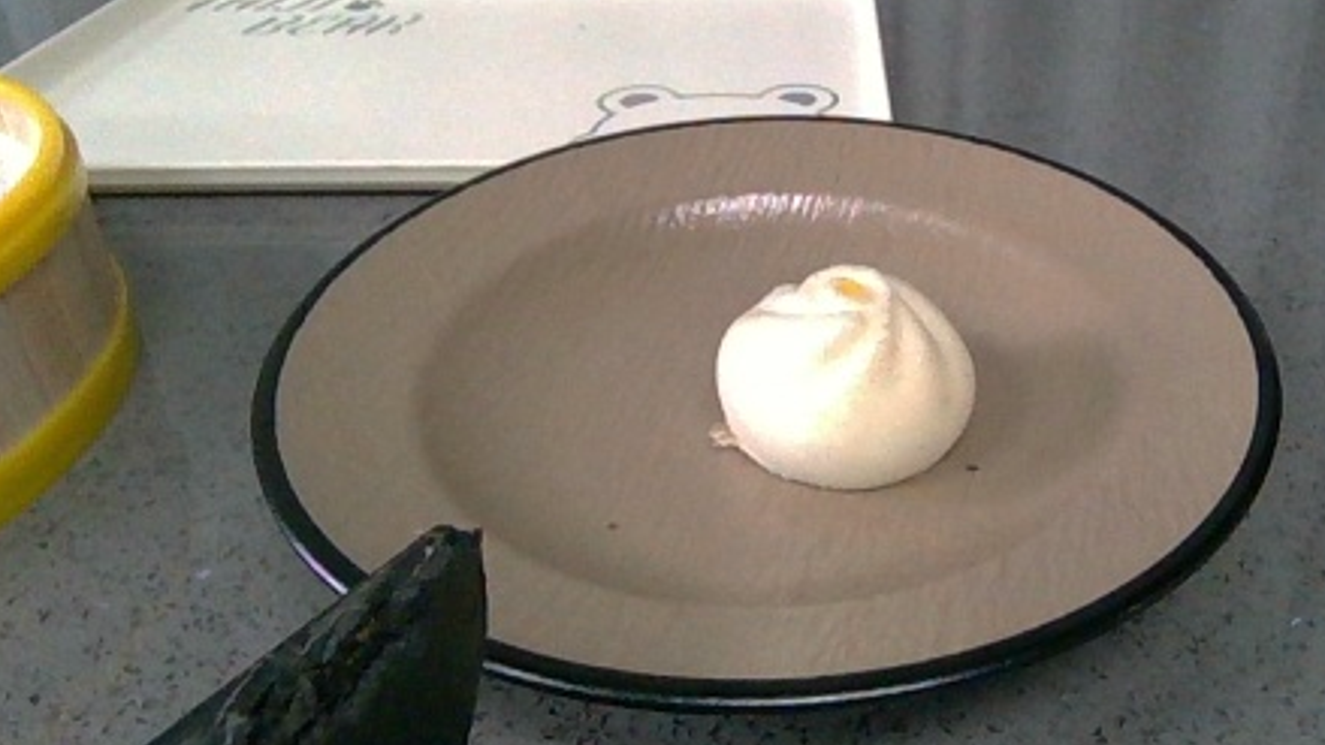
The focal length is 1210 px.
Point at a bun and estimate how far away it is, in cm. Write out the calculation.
Location: (849, 375)
Opposite edges: (716, 378), (976, 378)
Span in pixels = 976 - 716 = 260 px
True span ≈ 5.8 cm
Distance from the camera = focal length * true span / span in pixels = 1210 * 5.8 / 260 = 27.0 cm
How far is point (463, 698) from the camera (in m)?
0.10
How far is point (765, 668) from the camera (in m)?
0.19
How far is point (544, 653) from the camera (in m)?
0.19
